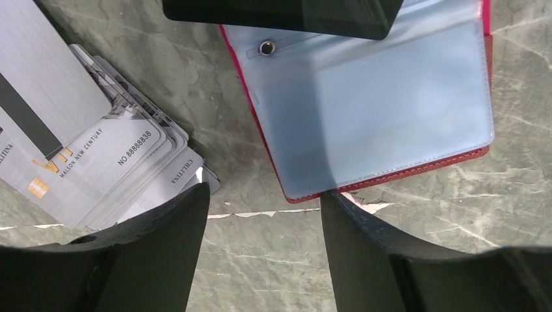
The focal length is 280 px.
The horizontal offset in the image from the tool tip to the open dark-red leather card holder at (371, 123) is 0.047 metres right.
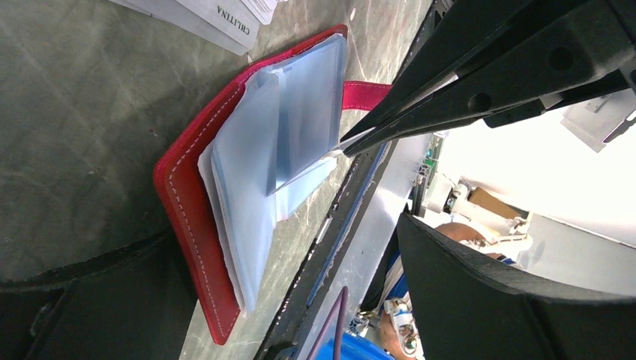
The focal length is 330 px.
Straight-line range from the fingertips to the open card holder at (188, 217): 0.056 metres.
